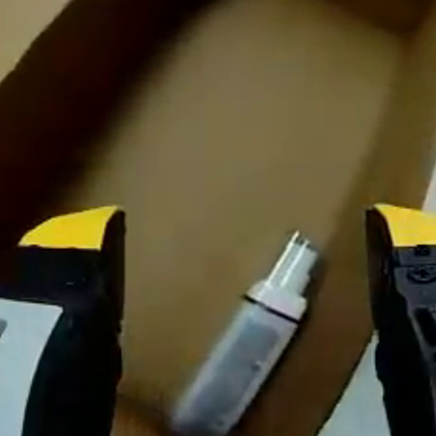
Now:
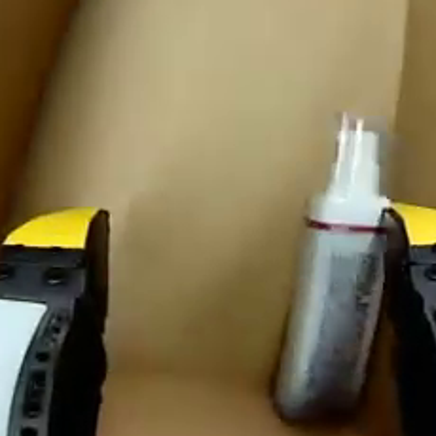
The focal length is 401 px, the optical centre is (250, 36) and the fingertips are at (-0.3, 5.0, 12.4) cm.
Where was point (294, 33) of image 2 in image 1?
[273, 164]
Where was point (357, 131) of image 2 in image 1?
[302, 246]
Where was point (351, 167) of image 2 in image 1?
[288, 269]
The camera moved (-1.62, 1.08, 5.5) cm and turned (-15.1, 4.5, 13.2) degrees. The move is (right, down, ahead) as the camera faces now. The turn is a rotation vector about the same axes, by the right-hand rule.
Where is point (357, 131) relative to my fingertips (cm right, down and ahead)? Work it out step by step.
In image 1: (302, 246)
Lens distortion: too large to triangulate
Depth: about 13.9 cm
Right of the camera: about 3.9 cm
Down from the camera: about 3.5 cm
Offset = (right, down, depth) - fingertips = (3.9, 3.5, 13.9) - (-0.3, 5.0, 12.4) = (4.2, -1.5, 1.5) cm
Between the fingers? maybe
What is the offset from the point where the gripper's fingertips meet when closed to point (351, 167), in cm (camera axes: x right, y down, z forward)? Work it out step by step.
In image 1: (288, 269)
Lens distortion: too large to triangulate
Depth: about 13.0 cm
Right of the camera: about 3.5 cm
Down from the camera: about 4.5 cm
Offset = (right, down, depth) - fingertips = (3.5, 4.5, 13.0) - (-0.3, 5.0, 12.4) = (3.8, -0.5, 0.6) cm
Between the fingers? maybe
